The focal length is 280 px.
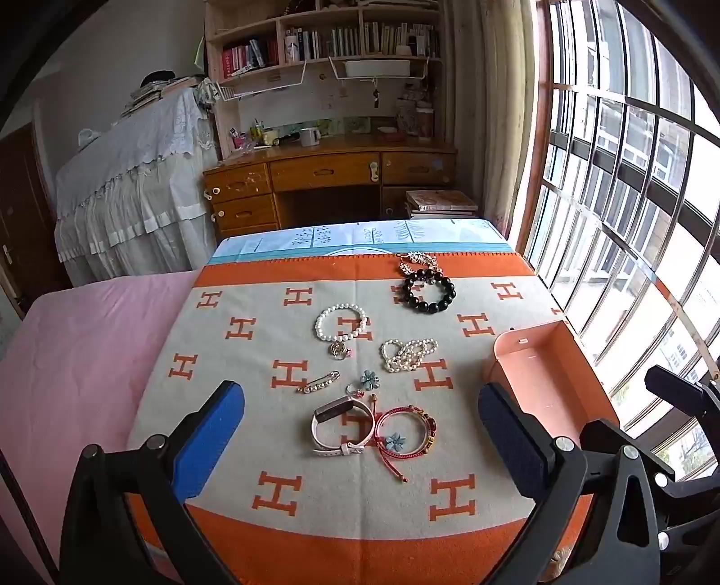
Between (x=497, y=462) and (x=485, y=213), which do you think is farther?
(x=485, y=213)

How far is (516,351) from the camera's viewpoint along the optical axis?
32.3 centimetres

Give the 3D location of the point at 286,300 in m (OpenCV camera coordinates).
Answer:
(-0.114, -0.007, 0.433)

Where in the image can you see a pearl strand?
(407, 355)

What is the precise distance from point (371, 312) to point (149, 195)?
1.355m

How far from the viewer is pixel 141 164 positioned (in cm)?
96.9

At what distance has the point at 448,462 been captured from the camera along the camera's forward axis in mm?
236

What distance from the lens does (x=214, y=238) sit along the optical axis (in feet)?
4.409

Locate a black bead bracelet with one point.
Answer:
[428,308]

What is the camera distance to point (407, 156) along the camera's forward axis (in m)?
1.049

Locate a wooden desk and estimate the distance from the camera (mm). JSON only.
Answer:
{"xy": [324, 171], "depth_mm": 1102}

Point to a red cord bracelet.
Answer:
(428,427)

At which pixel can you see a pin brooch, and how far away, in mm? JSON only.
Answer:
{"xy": [317, 383], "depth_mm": 317}

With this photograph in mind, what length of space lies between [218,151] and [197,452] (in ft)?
5.410

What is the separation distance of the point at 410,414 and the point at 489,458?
0.102 meters

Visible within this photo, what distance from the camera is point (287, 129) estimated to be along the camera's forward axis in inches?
54.39

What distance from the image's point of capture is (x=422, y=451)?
24.6 centimetres

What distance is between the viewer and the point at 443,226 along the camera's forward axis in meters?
0.595

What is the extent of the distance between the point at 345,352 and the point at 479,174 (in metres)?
0.957

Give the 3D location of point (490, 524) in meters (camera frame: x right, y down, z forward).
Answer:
(0.126, 0.208, 0.178)

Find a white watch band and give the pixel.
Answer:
[335, 412]

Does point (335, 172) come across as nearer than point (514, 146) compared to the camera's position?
No

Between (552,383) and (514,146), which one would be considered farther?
(514,146)
